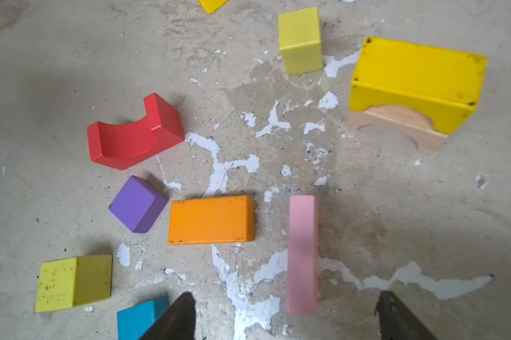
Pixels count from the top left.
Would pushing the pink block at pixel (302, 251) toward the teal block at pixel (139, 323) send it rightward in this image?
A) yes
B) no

B

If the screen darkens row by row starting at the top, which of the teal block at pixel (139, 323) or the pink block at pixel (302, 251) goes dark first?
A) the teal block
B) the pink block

B

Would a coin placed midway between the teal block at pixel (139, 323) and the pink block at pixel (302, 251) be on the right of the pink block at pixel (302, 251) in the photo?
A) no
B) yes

A

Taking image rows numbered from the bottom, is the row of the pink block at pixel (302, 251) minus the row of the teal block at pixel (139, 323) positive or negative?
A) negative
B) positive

B

